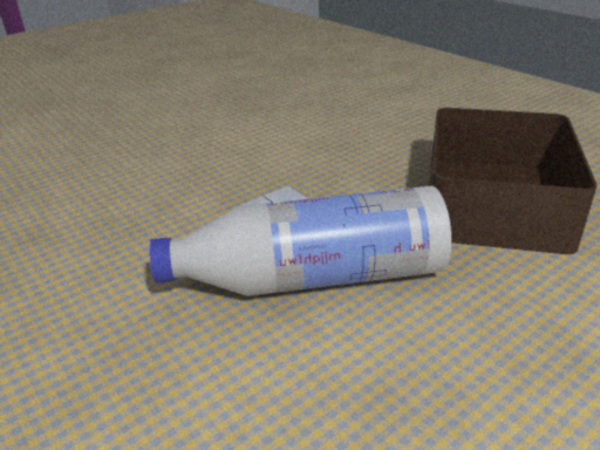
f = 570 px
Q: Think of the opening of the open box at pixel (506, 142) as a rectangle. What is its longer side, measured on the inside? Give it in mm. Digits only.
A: 136
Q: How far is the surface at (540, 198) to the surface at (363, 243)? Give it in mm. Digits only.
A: 141
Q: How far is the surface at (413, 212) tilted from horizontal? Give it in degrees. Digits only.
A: 31
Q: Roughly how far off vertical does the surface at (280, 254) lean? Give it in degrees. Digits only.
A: 26
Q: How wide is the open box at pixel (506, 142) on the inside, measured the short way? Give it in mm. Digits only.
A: 110
